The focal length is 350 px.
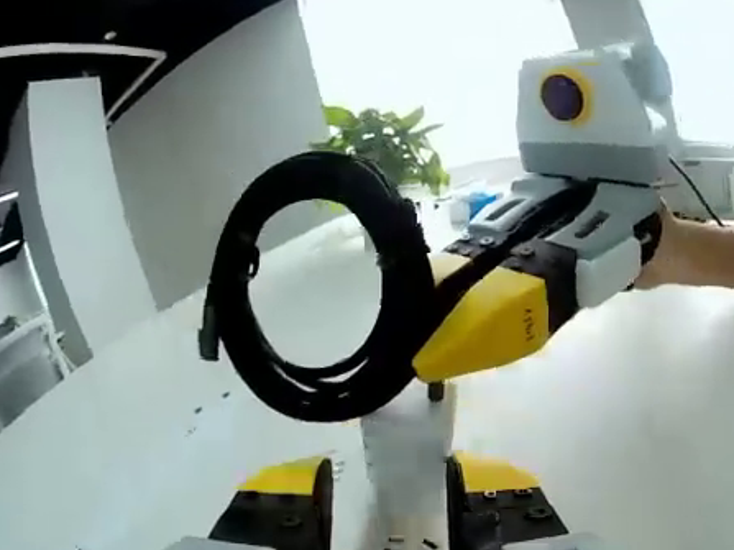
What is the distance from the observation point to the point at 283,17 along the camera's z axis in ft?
6.43

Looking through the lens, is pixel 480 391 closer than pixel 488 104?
Yes

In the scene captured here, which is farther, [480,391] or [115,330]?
[115,330]

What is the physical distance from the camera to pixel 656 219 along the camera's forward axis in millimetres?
107

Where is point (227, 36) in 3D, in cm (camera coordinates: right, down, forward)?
(-110.6, -189.0, 210.7)

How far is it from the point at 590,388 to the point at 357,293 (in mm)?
381

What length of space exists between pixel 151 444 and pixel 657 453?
1.332 ft

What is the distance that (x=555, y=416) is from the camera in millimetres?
187

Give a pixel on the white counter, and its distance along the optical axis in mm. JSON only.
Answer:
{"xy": [659, 444], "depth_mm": 128}

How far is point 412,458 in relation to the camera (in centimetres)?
12.2

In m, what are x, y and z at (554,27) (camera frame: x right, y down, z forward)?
(1.158, -1.620, 1.561)

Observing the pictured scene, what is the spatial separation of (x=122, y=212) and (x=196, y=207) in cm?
69.1

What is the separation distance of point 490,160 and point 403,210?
2.19 m

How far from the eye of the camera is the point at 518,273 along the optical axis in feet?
0.36

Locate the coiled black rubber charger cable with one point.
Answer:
[334, 296]

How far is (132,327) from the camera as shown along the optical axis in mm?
2121

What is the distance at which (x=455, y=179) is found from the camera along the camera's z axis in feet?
6.91

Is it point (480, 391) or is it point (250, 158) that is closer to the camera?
point (480, 391)

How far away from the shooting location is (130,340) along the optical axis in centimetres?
66.4
